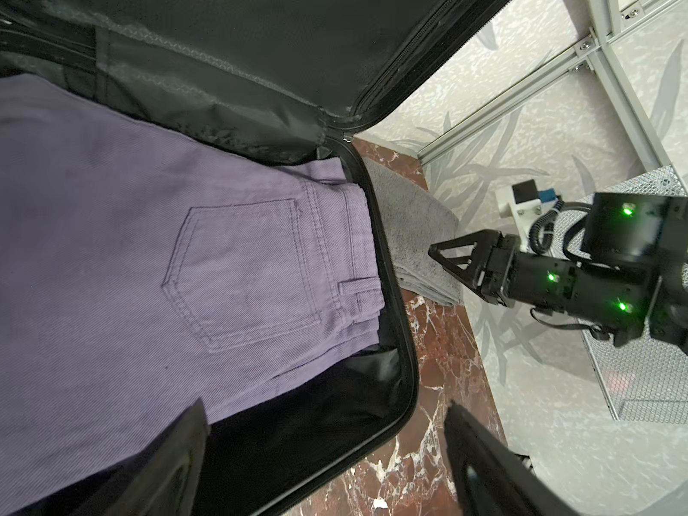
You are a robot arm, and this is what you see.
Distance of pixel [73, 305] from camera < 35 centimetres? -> yep
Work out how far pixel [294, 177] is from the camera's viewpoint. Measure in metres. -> 0.324 metres
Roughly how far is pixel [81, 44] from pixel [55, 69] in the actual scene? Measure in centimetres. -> 2.5 centimetres
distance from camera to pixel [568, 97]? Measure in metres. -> 0.620 metres
